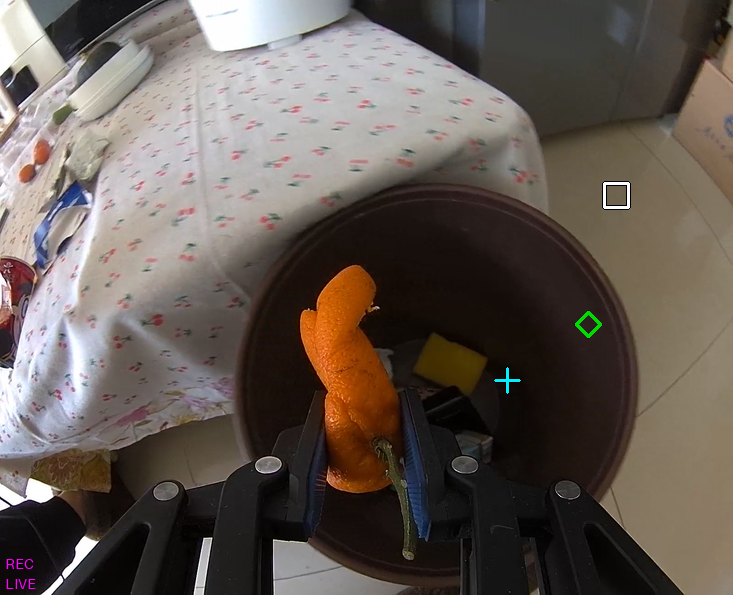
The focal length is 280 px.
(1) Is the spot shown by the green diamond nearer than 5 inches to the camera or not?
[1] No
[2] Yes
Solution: 1
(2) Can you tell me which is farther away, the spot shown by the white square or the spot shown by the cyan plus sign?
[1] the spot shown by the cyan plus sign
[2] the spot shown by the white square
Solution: 2
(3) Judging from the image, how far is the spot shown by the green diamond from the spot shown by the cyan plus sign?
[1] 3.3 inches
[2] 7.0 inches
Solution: 2
